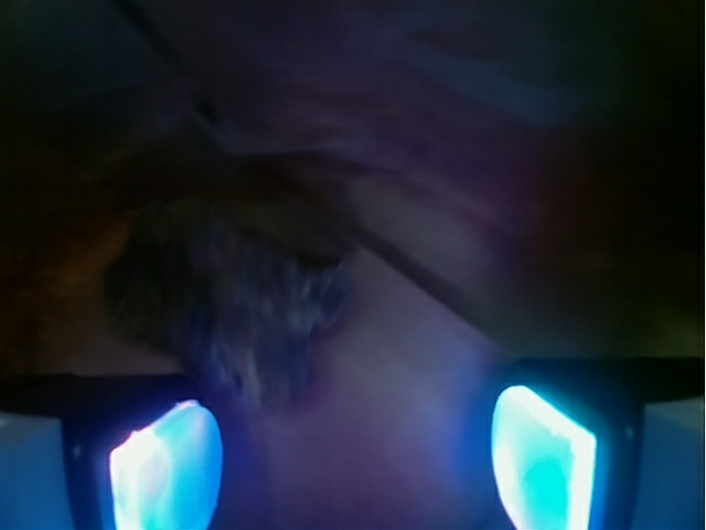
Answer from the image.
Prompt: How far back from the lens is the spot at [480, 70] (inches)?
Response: 3.7 inches

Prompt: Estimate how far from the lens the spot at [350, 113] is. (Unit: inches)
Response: 3.9 inches

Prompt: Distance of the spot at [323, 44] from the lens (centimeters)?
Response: 9.7 centimeters

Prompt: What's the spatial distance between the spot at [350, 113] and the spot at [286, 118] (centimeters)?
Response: 1.8 centimeters

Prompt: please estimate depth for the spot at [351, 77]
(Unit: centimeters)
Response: 9.8 centimeters

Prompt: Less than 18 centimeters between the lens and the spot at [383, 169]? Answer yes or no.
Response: yes

